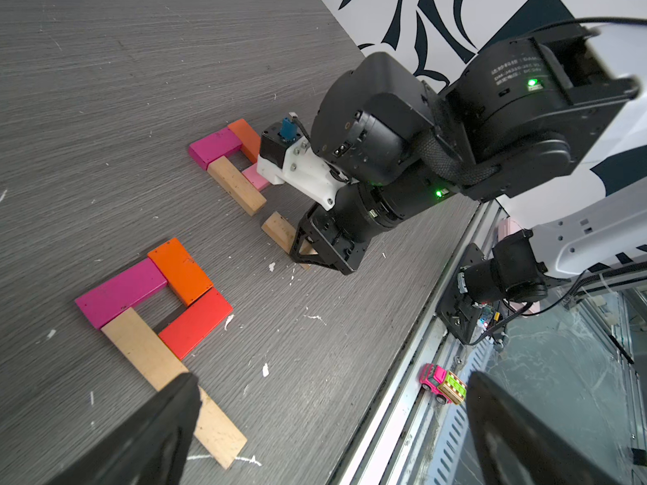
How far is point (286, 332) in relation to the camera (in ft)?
1.04

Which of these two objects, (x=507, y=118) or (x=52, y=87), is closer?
(x=507, y=118)

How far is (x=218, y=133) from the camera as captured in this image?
351 millimetres

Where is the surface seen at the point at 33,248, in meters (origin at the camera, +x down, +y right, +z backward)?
(0.004, -0.245, -0.236)

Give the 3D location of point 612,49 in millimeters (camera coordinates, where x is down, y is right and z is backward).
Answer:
(-100, 160, -148)

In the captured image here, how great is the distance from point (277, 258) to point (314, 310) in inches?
2.96

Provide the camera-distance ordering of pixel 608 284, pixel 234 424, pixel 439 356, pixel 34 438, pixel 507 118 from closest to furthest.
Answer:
1. pixel 507 118
2. pixel 34 438
3. pixel 234 424
4. pixel 439 356
5. pixel 608 284

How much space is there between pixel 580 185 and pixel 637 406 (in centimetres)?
49.7

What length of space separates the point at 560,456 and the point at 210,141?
0.38 metres

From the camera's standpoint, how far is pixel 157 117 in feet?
1.10

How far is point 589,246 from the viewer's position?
1.066 ft

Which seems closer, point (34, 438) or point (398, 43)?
point (34, 438)

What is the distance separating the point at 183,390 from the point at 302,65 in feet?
1.84

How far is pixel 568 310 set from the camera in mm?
651

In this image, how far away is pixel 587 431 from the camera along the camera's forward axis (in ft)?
1.68

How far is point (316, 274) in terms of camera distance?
1.191 ft

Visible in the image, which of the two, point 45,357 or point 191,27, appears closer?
point 45,357

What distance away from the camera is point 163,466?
3.26 inches

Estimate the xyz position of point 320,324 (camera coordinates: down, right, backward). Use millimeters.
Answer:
(92, -4, -341)

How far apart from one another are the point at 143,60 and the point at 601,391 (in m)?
0.99

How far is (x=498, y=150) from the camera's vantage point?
0.537 ft

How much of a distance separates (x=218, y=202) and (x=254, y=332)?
0.490 feet

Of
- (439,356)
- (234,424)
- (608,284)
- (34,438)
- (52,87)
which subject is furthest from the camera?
(608,284)
